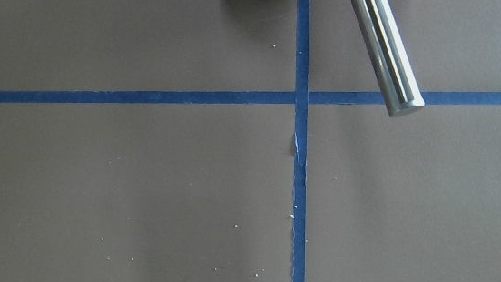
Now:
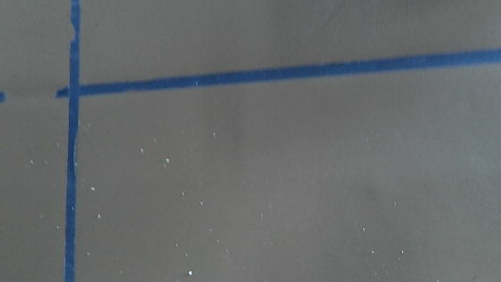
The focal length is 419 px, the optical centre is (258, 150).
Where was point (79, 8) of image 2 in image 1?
out of view
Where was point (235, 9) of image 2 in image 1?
[1, 33]
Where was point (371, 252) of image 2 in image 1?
[107, 258]
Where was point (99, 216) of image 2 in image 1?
out of view
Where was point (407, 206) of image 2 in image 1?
[138, 221]
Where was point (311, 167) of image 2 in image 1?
[62, 184]
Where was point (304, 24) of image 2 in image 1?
[61, 54]
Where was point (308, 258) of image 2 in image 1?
[56, 262]
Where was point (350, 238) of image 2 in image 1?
[91, 246]
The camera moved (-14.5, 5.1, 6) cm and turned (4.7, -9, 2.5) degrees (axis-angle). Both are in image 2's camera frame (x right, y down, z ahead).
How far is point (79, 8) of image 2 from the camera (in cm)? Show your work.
Match in image 1: out of view, so can't triangulate
Depth ≈ 36.7 cm
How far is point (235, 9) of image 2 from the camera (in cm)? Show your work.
Match in image 1: (1, 33)
Lens distortion: small
Without the rotation = (1, 33) rotated by (-4.7, 9, -2.5) degrees = (84, 86)
Parallax in x = 84 − 235 = -151 px
Pixels from centre = 84 − 258 = -174 px
Depth = (focal length × move right − pixels from centre × move ahead) / parallax = (419 × (-14.5) − (-174) × 6) / (-151) = (-6075.5 − (-1044)) / (-151) = -5031.5 / (-151) = 33.3 cm
